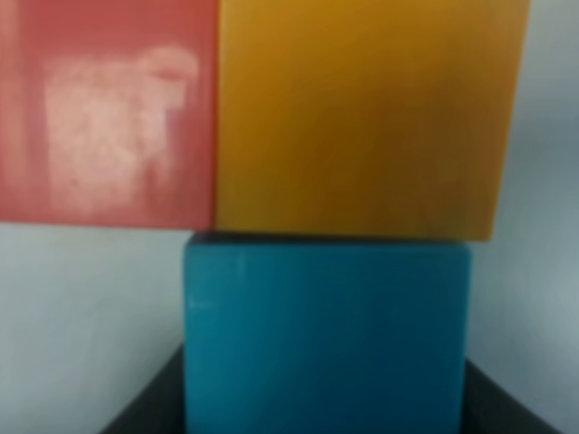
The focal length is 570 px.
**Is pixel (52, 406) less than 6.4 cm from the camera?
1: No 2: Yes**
1

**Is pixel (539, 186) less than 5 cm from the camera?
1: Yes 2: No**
2

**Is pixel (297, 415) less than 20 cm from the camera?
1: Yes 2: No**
1

